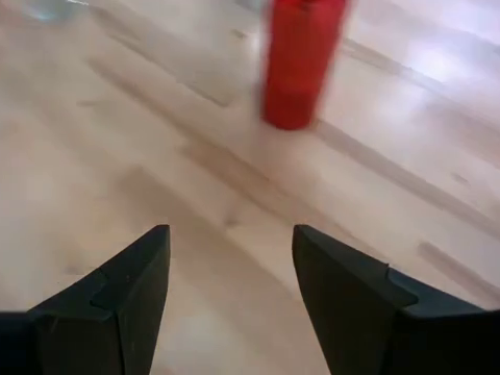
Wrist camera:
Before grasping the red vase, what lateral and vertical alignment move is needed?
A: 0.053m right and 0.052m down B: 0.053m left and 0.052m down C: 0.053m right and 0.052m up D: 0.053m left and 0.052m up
C

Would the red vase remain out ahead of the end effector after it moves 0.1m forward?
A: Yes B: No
A

